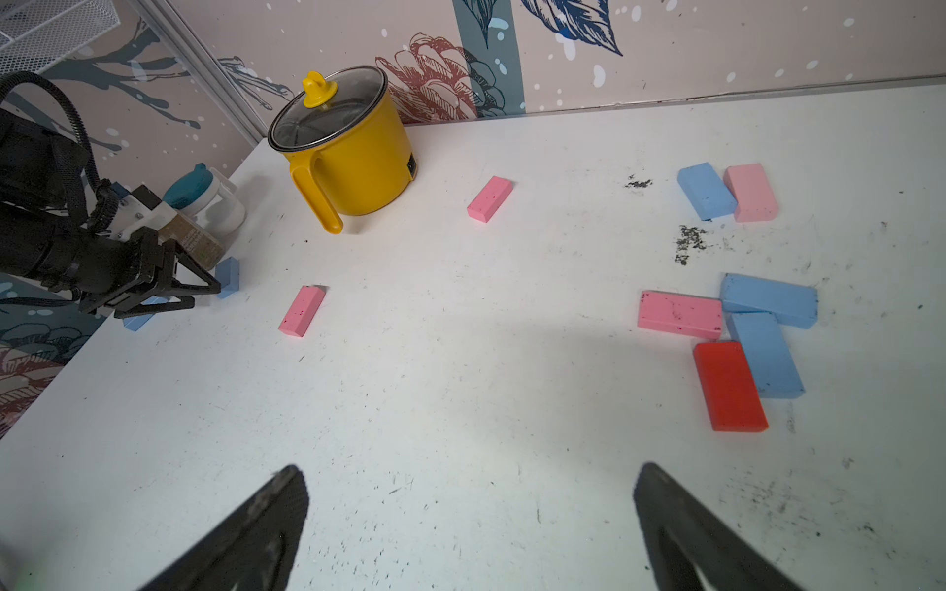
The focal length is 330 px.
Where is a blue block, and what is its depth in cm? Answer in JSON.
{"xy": [754, 329], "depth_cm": 26.1}
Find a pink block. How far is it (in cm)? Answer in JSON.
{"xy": [671, 312], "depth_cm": 28.5}
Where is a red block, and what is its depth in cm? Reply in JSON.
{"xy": [730, 392], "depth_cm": 24.4}
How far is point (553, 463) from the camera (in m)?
0.264
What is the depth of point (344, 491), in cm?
29.6
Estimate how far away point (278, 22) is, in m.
0.571
